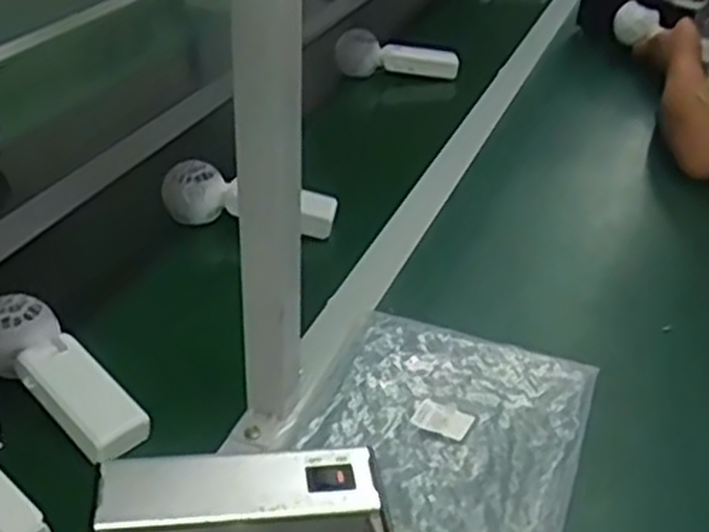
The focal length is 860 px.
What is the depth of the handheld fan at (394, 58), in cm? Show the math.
Endpoints: (334, 54), (458, 57)
Actual size ≈ 18.3 cm
Apparent size = √((458 - 334)² + (57 - 54)²) = 124 px
Depth = focal length × actual size / apparent size = 860 × 18.3 / 124 = 126.9 cm
